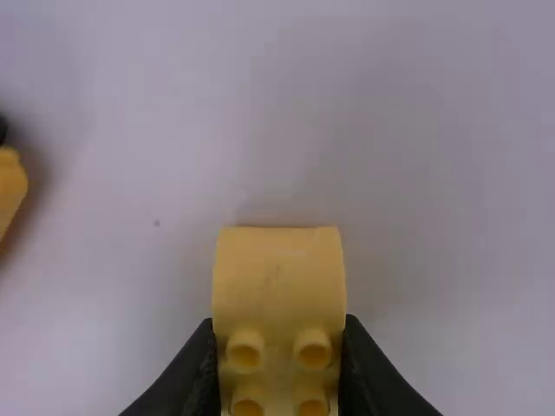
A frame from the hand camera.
- How far does the point at 384,211 lie from the point of view of this shot in m?
= 0.095
- distance from camera to the point at 245,199 in m?
= 0.094
- At what distance from the camera does the point at 432,103 appear in m?
= 0.088
